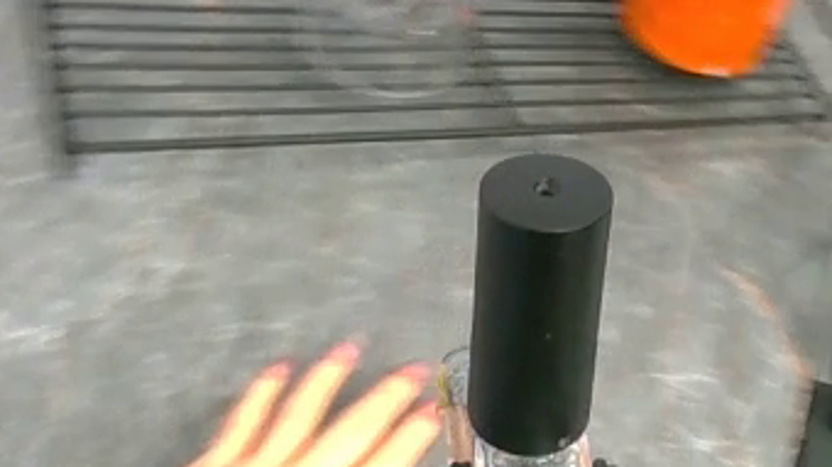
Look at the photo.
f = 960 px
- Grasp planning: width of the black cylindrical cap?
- 0.6in
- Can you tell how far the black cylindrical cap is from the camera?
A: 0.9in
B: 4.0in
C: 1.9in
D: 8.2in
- B
